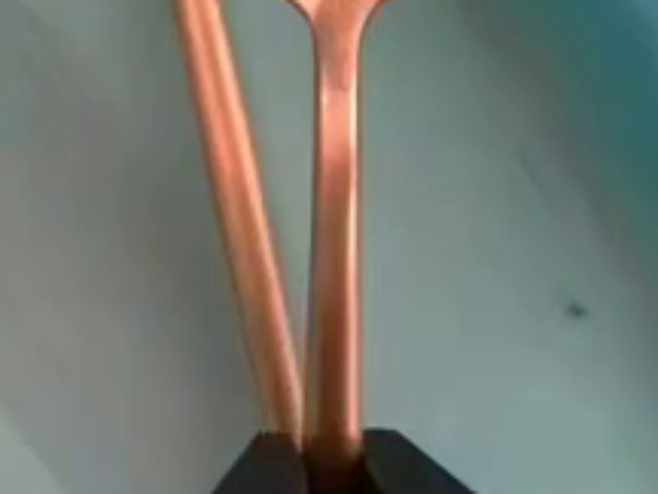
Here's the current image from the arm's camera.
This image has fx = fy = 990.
**Report the depth value at pixel (x=373, y=324).**
135 millimetres

**How far into the scene is pixel (x=482, y=443), counting from the camera?**
139 millimetres

**Give the depth of pixel (x=13, y=419) relative to the camera.**
125 millimetres

**Please report the distance between the lens and pixel (x=376, y=108).**
137 millimetres

**What's the distance to pixel (x=7, y=53) from the camera position?**
127 millimetres

**What depth would a depth sensor at the camera report for pixel (x=431, y=294)?**
138 millimetres

